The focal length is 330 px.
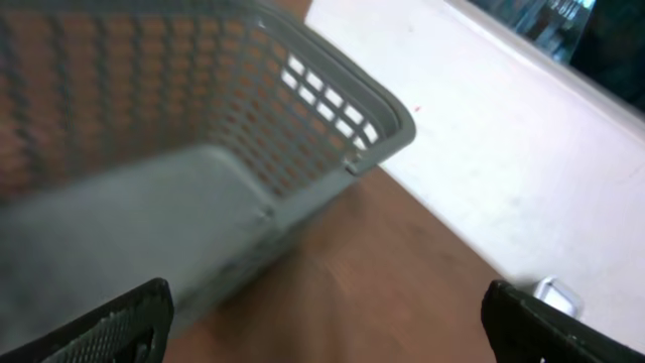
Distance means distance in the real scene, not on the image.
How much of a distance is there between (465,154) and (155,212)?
582mm

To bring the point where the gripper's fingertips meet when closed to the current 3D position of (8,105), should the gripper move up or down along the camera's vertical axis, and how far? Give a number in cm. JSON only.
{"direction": "up", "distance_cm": 10.0}

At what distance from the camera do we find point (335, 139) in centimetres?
44.4

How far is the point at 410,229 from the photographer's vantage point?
27.15 inches

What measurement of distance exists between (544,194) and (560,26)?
0.974 feet

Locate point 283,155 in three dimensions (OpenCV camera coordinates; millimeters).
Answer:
(-61, -39, 484)

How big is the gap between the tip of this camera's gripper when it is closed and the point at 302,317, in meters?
0.40

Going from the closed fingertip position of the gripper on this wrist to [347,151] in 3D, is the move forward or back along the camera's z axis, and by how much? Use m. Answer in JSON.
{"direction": "forward", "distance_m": 0.328}

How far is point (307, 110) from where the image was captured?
17.16 inches

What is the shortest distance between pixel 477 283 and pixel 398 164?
30.5 centimetres

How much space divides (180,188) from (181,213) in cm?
4.1

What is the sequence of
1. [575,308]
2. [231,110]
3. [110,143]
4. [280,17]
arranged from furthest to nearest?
[575,308], [231,110], [280,17], [110,143]

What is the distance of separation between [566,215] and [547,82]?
0.25m

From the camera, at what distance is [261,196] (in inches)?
20.40

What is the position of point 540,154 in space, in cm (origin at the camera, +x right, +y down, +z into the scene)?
(40.1, -5.1, 60.3)

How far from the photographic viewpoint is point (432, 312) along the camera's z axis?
0.56m

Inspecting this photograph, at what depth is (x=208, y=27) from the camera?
390 millimetres

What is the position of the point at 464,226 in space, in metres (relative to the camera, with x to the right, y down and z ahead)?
(0.312, 0.099, 0.732)

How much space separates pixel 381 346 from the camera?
0.48 metres

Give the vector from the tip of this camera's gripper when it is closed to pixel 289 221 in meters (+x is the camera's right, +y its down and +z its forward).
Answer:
(-0.022, -0.009, 0.115)

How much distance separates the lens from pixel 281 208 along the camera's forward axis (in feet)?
0.70

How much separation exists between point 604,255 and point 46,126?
0.85 m

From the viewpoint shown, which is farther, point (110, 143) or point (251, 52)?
point (251, 52)

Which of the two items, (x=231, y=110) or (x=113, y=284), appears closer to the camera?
(x=113, y=284)

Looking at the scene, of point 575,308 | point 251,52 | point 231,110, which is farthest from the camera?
point 575,308

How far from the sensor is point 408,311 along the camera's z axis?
54.2cm
